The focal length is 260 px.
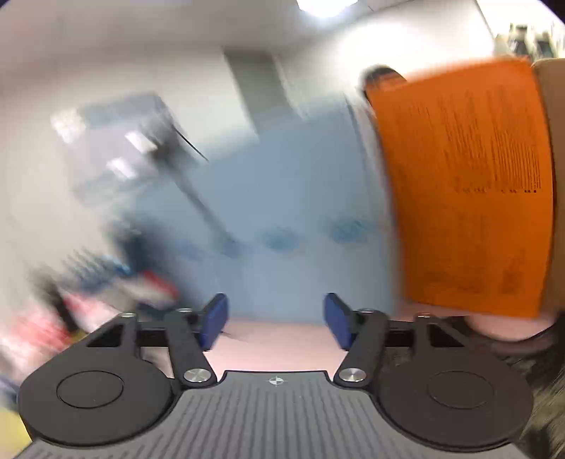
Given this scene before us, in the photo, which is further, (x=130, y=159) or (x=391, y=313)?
(x=130, y=159)

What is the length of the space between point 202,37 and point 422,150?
130.34 inches

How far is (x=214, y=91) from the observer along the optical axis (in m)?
2.836

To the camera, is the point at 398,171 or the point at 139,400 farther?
the point at 398,171

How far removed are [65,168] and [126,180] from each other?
0.624m

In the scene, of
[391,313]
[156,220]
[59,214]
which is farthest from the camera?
[59,214]

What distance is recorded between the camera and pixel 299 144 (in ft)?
0.866

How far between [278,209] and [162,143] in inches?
11.85

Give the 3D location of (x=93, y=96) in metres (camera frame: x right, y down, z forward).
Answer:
(-1.770, -1.363, 1.809)

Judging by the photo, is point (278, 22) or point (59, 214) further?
point (278, 22)

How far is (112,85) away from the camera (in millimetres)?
1937

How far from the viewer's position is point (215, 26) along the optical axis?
223.8cm

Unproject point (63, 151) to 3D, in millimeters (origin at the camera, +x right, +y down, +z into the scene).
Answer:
(-1853, -744, 1643)

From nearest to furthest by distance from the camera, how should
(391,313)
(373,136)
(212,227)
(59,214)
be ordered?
(373,136), (391,313), (212,227), (59,214)

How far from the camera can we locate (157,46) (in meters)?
2.163

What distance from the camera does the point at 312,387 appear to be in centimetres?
5.2

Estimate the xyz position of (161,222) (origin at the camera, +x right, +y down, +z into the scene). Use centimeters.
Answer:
(-20.1, -2.7, 43.0)

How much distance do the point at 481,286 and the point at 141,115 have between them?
9.275ft

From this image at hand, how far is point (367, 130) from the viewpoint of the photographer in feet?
0.840

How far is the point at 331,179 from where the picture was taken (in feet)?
0.870

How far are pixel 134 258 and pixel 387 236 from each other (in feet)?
1.320

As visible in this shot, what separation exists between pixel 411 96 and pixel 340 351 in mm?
297

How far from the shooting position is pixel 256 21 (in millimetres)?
2378
